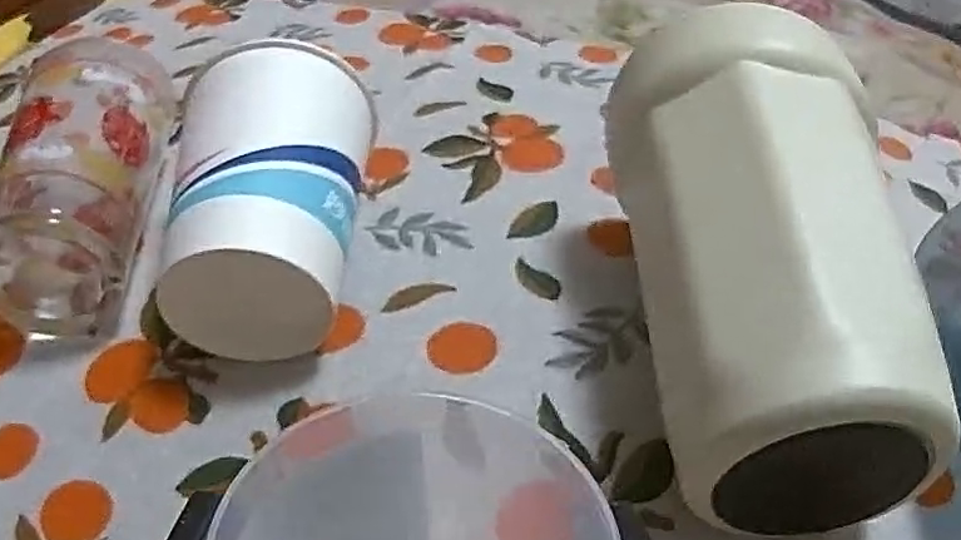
If the goal is to get the white paper cup nearer the photo's vertical midline, should I tap its right or left side? left
Which border of the frame, right or left, lies furthest from the white paper cup? right
